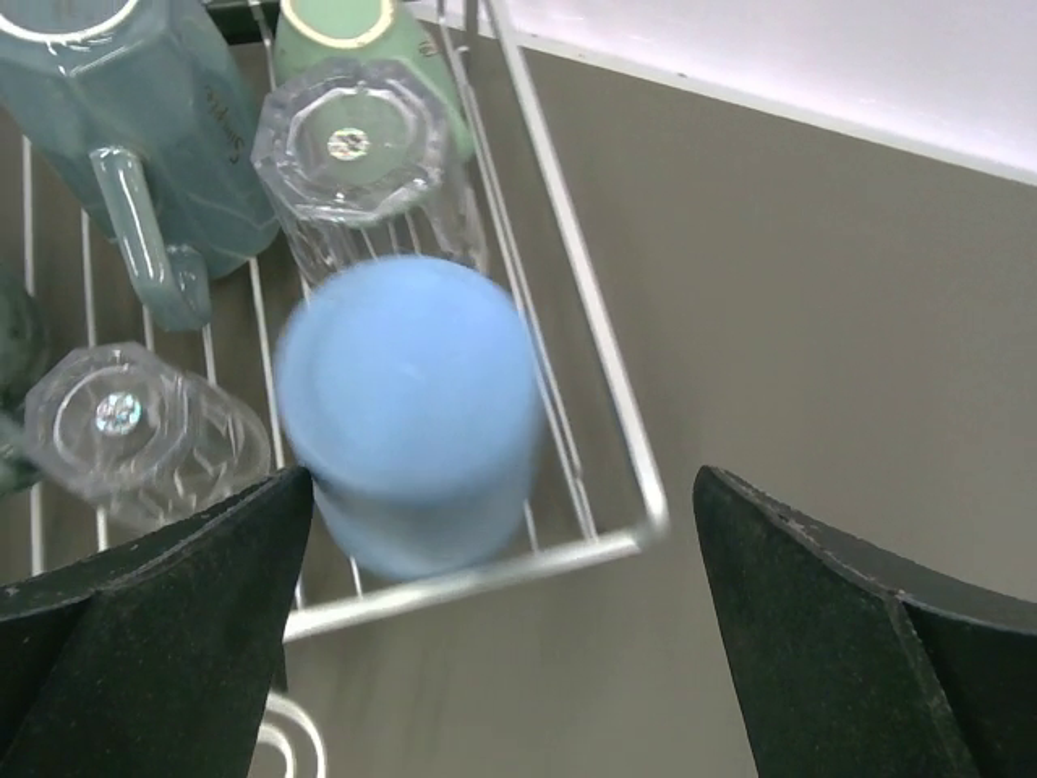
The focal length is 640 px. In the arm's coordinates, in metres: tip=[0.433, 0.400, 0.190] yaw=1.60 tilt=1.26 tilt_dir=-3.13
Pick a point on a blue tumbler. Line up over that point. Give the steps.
Blue tumbler: pixel (409, 393)
Where the gripper would land: (502, 480)
Gap right in the image ≈ -0.022 m
Gap up in the image ≈ 0.014 m
Image right, in the arm's axes = (cos(yaw), sin(yaw)) = (cos(1.60), sin(1.60)) = (-0.029, 1.000)
Image up, in the arm's axes = (-sin(yaw), cos(yaw)) = (-1.000, -0.029)
Move = gap right × image right + gap up × image up = -0.022 × (-0.029, 1.000) + 0.014 × (-1.000, -0.029) = (-0.013, -0.022) m
Goal = tip + move = (0.433, 0.400) + (-0.013, -0.022) = (0.420, 0.378) m
Distance to move = √((-0.013)² + (-0.022)²) = 0.026 m
Lined up to begin with (within 0.02 m)? 0.026 ≥ 0.02, so no
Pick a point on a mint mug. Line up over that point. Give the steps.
Mint mug: pixel (127, 89)
Where the gripper would land: (502, 480)
Gap right in the image ≈ -0.120 m
Gap up in the image ≈ 0.127 m
Image right, in the arm's axes = (cos(yaw), sin(yaw)) = (cos(1.60), sin(1.60)) = (-0.029, 1.000)
Image up, in the arm's axes = (-sin(yaw), cos(yaw)) = (-1.000, -0.029)
Move = gap right × image right + gap up × image up = -0.120 × (-0.029, 1.000) + 0.127 × (-1.000, -0.029) = (-0.124, -0.124) m
Goal = tip + move = (0.433, 0.400) + (-0.124, -0.124) = (0.309, 0.276) m
Distance to move = √((-0.124)² + (-0.124)²) = 0.175 m
Lined up to begin with (within 0.02 m)? 0.175 ≥ 0.02, so no
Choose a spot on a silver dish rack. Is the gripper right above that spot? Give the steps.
Silver dish rack: pixel (595, 511)
Where the gripper would land: (502, 480)
Gap right in the image ≈ 0.057 m
Gap up in the image ≈ 0.027 m (as if seen from straight overhead; perspective puts the point's pixel below the landing spot)
Image right, in the arm's axes = (cos(yaw), sin(yaw)) = (cos(1.60), sin(1.60)) = (-0.029, 1.000)
Image up, in the arm's axes = (-sin(yaw), cos(yaw)) = (-1.000, -0.029)
Move = gap right × image right + gap up × image up = 0.057 × (-0.029, 1.000) + 0.027 × (-1.000, -0.029) = (-0.029, 0.056) m
Goal = tip + move = (0.433, 0.400) + (-0.029, 0.056) = (0.404, 0.456) m
Distance to move = √((-0.029)² + 0.056²) = 0.063 m
Lined up (within 0.02 m)? 0.063 ≥ 0.02, so no
